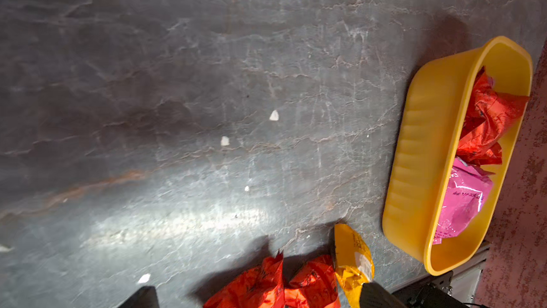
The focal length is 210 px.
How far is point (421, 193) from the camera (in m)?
0.235
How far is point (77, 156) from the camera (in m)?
0.129
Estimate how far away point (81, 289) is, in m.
0.144
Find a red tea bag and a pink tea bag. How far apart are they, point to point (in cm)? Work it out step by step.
Red tea bag: pixel (311, 292), depth ≈ 21.0 cm
Pink tea bag: pixel (470, 183), depth ≈ 21.5 cm
Gap across the image ≈ 19.0 cm
Depth gap = 21.5 - 21.0 = 0.5 cm
Straight-line distance = √(gap across the image² + depth gap²) = √(19.0² + 0.5²) = 19.0 cm
